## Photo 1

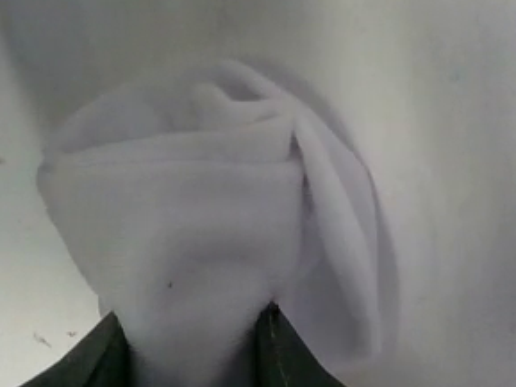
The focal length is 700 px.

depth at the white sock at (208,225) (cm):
12.0
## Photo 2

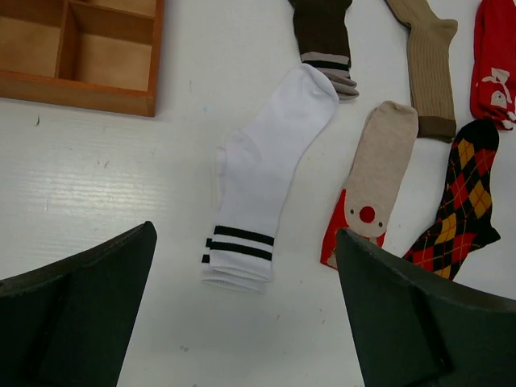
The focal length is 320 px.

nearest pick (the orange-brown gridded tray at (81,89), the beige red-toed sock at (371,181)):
orange-brown gridded tray
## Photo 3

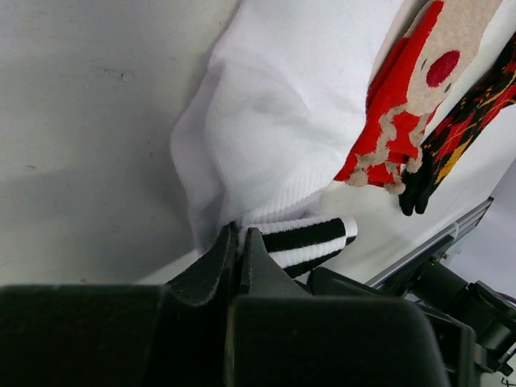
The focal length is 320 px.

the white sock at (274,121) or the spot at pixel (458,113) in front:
white sock at (274,121)
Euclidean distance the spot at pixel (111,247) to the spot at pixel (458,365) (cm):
16.7
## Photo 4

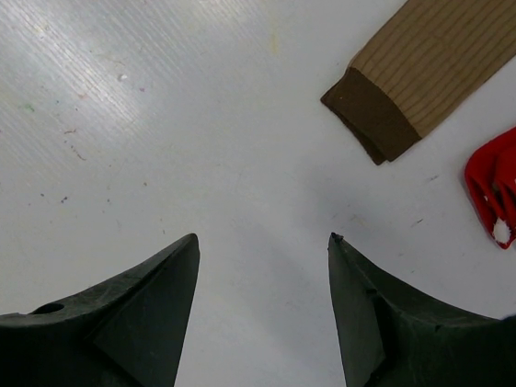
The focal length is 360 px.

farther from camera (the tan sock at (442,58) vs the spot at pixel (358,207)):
spot at pixel (358,207)
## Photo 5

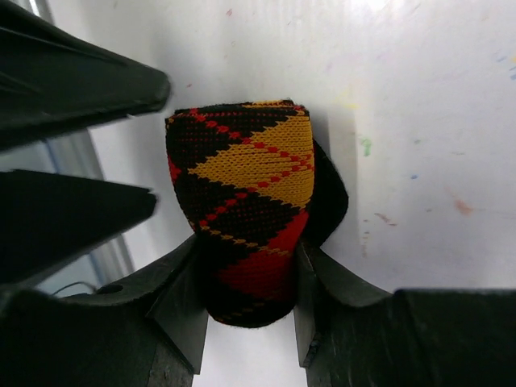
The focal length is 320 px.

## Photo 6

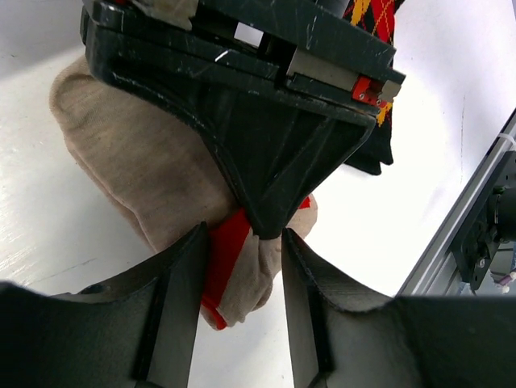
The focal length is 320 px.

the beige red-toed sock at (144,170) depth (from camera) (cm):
14.6
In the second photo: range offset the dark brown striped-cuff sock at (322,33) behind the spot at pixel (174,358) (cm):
10.3
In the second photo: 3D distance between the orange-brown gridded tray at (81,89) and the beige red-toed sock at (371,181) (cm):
35.1
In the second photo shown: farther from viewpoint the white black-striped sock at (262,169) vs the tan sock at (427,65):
tan sock
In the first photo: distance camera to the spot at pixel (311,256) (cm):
13.8
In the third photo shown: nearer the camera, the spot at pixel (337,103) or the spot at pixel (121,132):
spot at pixel (121,132)
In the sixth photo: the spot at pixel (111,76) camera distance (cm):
7.1
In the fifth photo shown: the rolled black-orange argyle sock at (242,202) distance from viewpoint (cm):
10.3
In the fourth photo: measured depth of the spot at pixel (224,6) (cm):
23.7
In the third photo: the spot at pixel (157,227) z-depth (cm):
12.7
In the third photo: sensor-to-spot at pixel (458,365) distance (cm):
14.9
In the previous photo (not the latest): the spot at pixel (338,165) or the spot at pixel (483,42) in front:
spot at pixel (483,42)
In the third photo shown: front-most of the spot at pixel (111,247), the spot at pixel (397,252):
spot at pixel (111,247)
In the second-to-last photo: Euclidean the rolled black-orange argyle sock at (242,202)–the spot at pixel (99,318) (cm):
6.1
